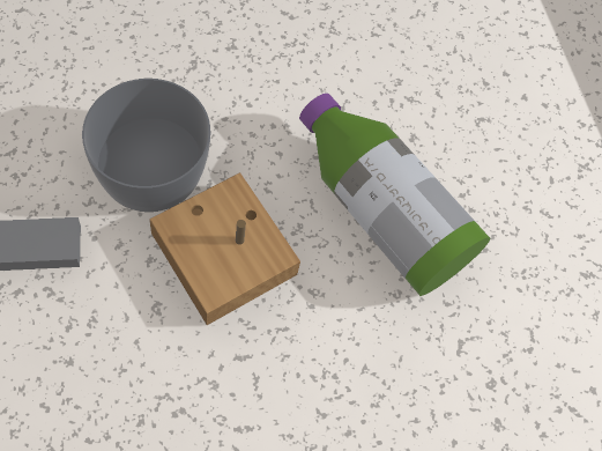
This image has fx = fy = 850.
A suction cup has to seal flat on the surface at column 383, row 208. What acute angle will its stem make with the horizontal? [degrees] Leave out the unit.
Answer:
44
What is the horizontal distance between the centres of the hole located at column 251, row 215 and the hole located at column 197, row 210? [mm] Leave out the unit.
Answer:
39
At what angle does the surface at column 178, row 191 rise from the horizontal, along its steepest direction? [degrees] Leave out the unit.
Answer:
83
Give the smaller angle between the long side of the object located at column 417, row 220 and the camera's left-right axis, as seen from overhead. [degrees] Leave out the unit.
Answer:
53
